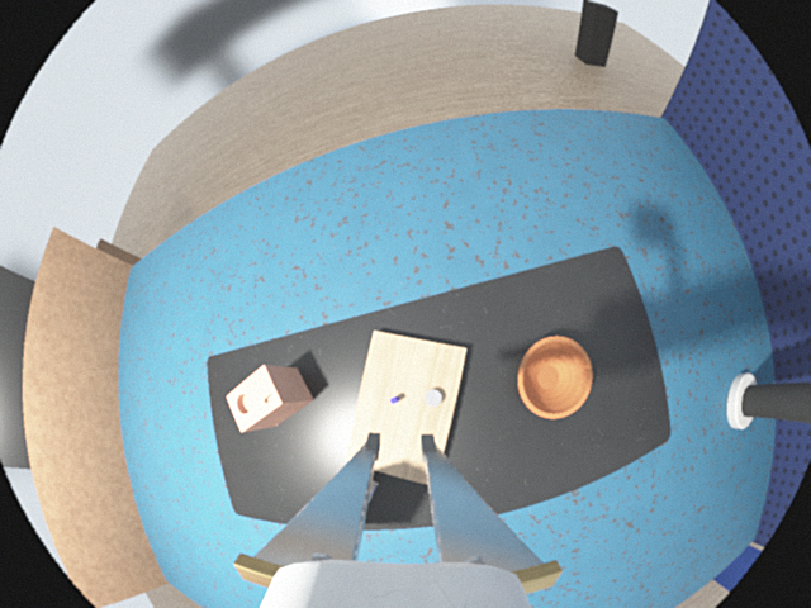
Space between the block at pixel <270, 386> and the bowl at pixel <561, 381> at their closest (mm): 239
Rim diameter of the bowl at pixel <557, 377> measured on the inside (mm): 74
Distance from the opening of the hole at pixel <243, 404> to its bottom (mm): 10
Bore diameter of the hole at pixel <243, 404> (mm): 24
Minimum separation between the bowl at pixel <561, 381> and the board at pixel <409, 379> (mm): 59
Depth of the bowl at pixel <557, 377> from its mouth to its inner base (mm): 30
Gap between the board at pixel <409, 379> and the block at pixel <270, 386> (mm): 64
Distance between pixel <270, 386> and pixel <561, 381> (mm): 318
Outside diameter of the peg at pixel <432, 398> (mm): 18
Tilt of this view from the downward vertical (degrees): 19
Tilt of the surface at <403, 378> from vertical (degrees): 90
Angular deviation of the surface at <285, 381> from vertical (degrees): 0
